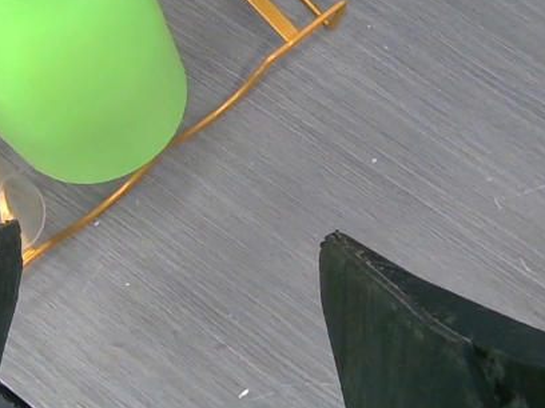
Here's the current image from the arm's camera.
the surface at [217, 131] distance from lens (metres):
0.434
the surface at [374, 154] distance from lens (metres):
0.452
the surface at [242, 338] distance from lens (metres):
0.416
the surface at [516, 348] distance from lens (metres):
0.080
the surface at [274, 287] distance from lens (metres):
0.425
the surface at [537, 152] distance from lens (metres):
0.472
the surface at [350, 298] to the surface at [516, 348] dist (metres):
0.051
